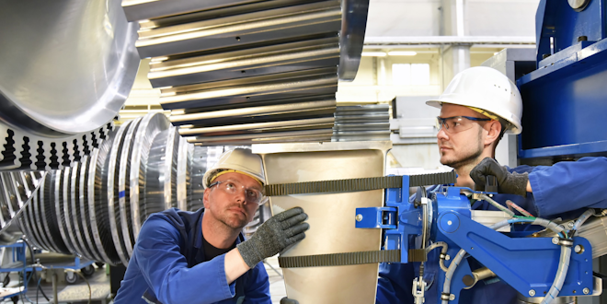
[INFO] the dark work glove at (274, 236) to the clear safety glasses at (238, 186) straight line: 0.60 m
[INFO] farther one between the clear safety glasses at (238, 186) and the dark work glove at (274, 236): the clear safety glasses
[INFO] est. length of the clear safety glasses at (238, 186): 0.19 m
